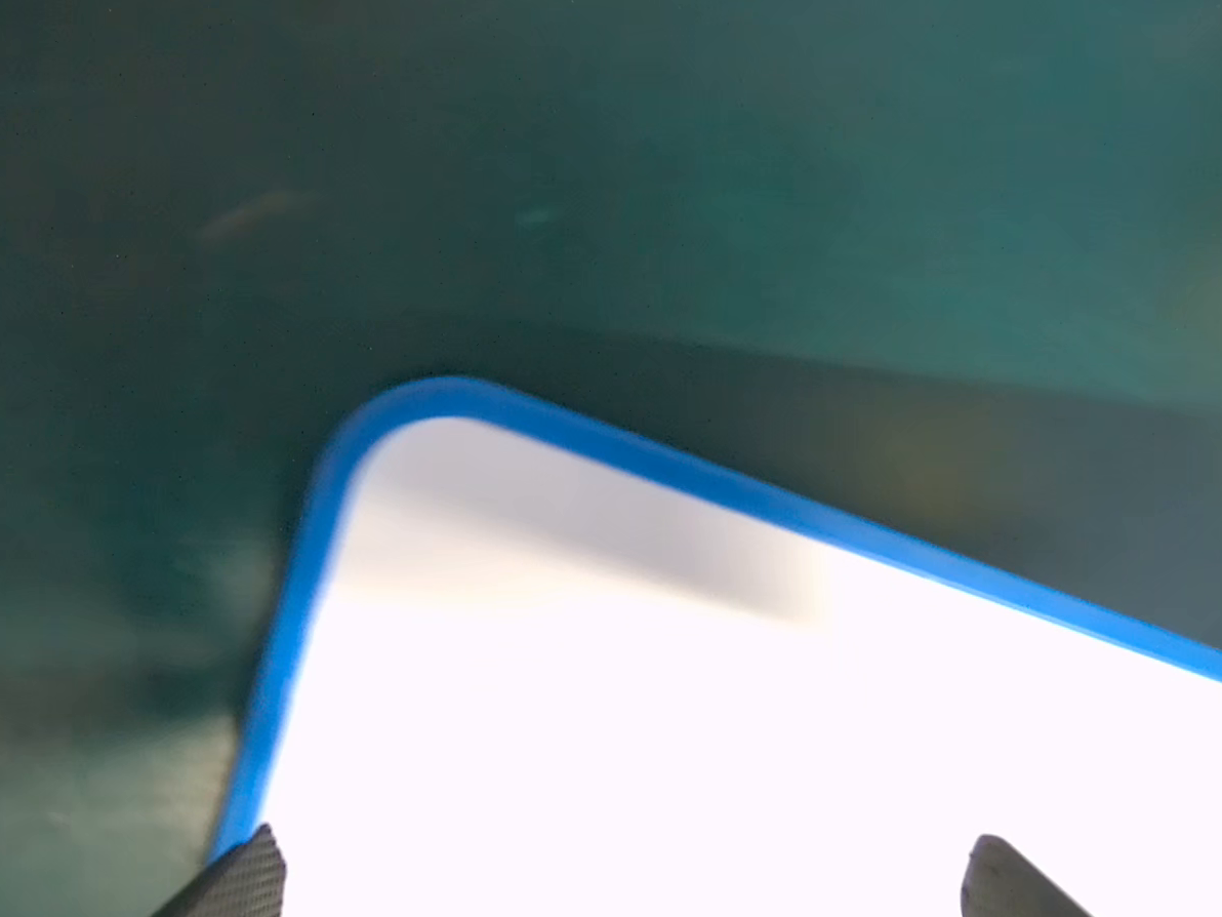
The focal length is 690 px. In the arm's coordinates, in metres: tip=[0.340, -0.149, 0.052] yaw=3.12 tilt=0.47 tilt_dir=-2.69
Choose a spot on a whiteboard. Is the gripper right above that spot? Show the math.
Whiteboard: at (653, 724)
Where the gripper would land: (538, 696)
Error right in the image: about 0.022 m
Error up in the image: about -0.011 m
Image right, in the arm's axes = (cos(yaw), sin(yaw)) = (cos(3.12), sin(3.12)) = (-1.000, 0.022)
Image up, in the arm's axes = (-sin(yaw), cos(yaw)) = (-0.022, -1.000)
Move = error right * image right + error up * image up = 0.022 * (-1.000, 0.022) + (-0.011) * (-0.022, -1.000) = (-0.022, 0.011) m
Target = tip + move = (0.340, -0.149) + (-0.022, 0.011) = (0.318, -0.138) m
Distance to move = sqrt((-0.022)^2 + 0.011^2) = 0.025 m
Lined up (within 0.02 m)? 0.025 >= 0.02, so no
